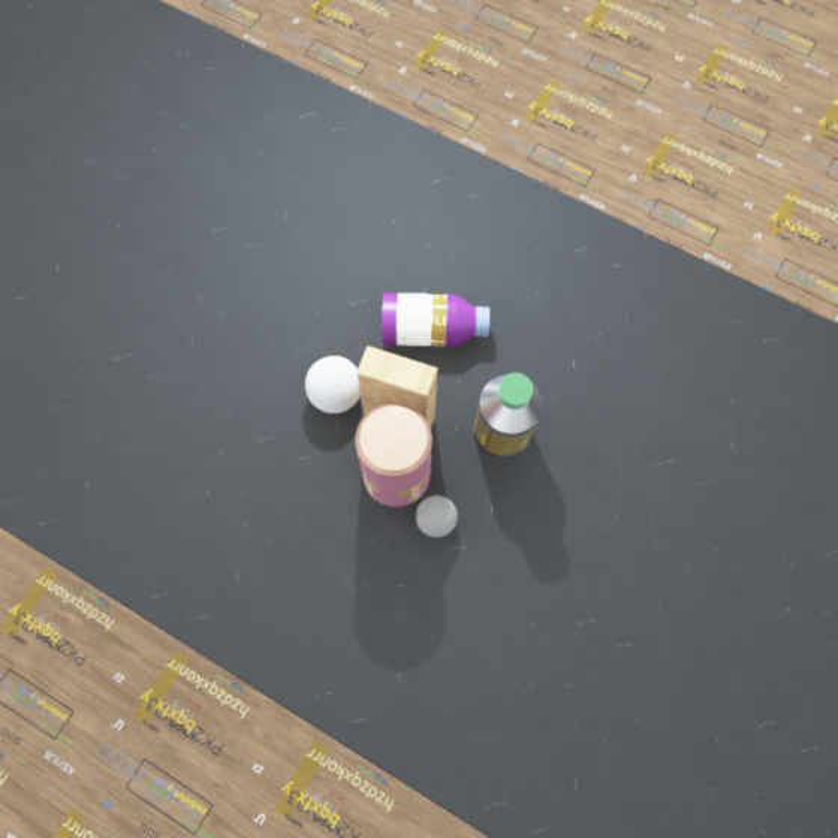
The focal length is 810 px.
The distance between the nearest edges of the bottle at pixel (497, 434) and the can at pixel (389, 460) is 5.4 centimetres.
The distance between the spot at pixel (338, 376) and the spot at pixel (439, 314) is 12.0 centimetres.
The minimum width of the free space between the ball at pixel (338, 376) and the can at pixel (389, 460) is 4.6 centimetres.
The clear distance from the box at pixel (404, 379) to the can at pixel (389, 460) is 0.9 centimetres.
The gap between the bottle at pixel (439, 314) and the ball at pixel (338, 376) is 4.0 centimetres.
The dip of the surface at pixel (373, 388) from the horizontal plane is 90 degrees.
